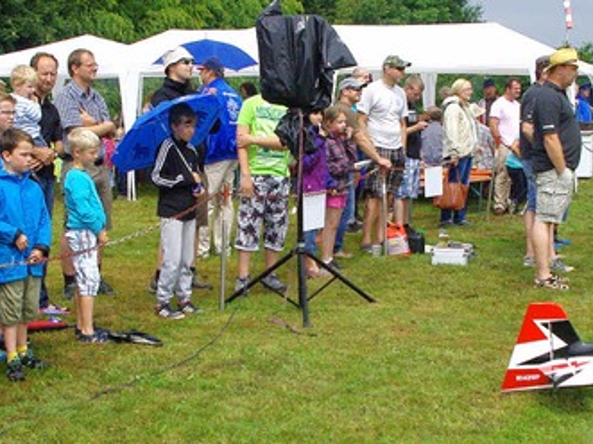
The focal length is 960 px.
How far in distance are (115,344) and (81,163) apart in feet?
3.86

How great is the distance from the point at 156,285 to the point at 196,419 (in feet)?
9.83

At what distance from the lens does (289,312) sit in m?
7.12

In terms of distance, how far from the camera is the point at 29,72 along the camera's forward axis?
6.77m

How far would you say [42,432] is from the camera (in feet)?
15.3

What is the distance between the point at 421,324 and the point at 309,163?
1.72m

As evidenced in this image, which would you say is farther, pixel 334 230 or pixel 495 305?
pixel 334 230

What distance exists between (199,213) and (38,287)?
2.64 meters

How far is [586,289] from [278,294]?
2.61m

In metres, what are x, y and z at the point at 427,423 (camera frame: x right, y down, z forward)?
(0.66, 1.01, 4.79)

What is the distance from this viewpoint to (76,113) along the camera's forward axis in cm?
740

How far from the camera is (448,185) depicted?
38.0 ft

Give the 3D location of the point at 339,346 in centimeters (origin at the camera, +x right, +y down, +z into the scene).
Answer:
(28, 81, 621)

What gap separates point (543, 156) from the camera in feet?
25.9

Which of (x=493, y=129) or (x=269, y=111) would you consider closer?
(x=269, y=111)

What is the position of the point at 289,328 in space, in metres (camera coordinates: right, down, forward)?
(-0.05, 0.74, 6.63)

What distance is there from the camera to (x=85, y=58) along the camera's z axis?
23.9 feet

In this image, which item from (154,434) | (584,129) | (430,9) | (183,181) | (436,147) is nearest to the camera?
(154,434)

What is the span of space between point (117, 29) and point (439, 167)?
69.1 feet

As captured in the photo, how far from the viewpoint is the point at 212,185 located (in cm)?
860

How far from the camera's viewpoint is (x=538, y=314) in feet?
16.9

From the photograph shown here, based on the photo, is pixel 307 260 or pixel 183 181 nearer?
pixel 183 181

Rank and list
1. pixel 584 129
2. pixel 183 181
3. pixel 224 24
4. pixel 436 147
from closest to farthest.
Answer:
pixel 183 181, pixel 436 147, pixel 584 129, pixel 224 24
